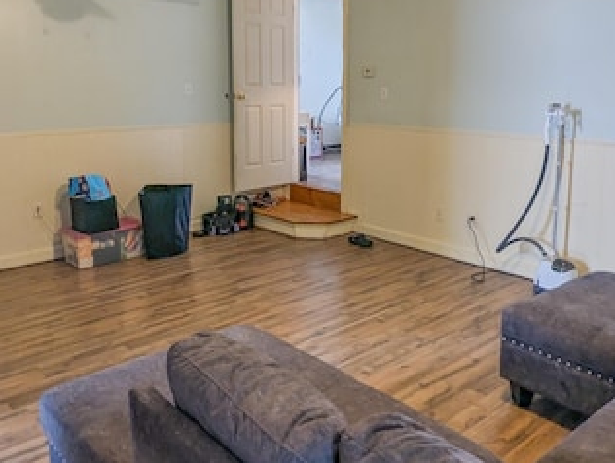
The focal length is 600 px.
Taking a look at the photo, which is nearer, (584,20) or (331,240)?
(584,20)

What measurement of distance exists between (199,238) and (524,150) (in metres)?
2.96

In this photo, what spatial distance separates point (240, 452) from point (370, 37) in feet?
15.0

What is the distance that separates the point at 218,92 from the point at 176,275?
2.05 m

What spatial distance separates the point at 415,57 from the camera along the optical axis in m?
4.90

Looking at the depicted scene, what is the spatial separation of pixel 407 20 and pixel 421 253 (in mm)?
1966

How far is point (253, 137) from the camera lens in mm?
5984

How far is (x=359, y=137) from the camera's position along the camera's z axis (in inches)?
218

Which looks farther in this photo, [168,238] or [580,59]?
[168,238]

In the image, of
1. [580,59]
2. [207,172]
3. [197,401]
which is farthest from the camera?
[207,172]

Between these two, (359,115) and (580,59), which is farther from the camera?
(359,115)

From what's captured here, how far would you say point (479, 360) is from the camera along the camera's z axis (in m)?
3.22

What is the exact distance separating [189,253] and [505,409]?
3089mm

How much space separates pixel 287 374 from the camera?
4.46 feet

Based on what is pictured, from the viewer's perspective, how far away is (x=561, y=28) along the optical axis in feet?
13.0

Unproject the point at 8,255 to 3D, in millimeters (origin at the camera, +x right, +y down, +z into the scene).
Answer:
(-2334, 169, 4833)

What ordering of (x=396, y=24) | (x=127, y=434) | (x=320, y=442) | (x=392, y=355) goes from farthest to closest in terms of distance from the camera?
(x=396, y=24)
(x=392, y=355)
(x=127, y=434)
(x=320, y=442)

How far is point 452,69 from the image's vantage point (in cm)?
467

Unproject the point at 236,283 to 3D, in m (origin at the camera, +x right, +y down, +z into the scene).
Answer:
(-0.51, 0.35, 4.43)

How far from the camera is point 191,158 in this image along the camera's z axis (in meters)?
5.75

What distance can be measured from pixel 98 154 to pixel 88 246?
88cm

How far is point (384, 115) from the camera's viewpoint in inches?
208

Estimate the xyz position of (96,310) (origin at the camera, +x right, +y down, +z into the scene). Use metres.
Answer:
(-1.34, 0.48, 3.94)
